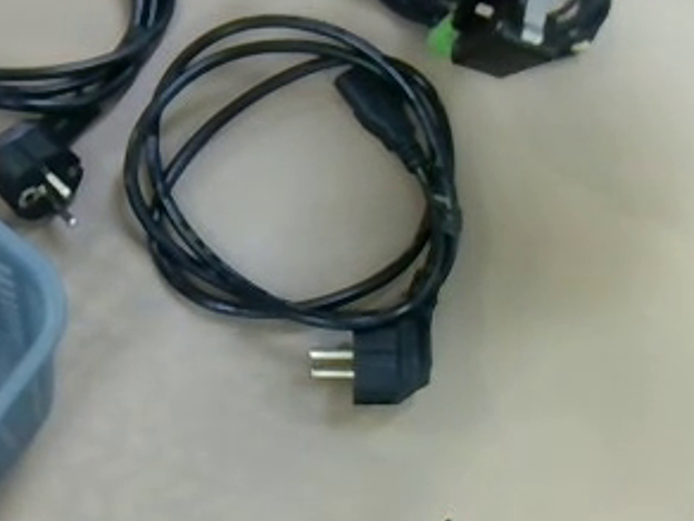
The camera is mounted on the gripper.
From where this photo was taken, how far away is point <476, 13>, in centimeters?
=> 38.5 centimeters
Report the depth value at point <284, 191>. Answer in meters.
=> 0.410 meters
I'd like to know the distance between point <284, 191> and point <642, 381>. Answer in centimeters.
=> 20.6 centimeters
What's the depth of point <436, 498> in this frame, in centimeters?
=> 38.0 centimeters
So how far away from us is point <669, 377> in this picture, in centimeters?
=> 43.2 centimeters
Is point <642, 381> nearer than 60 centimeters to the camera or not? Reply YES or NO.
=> YES
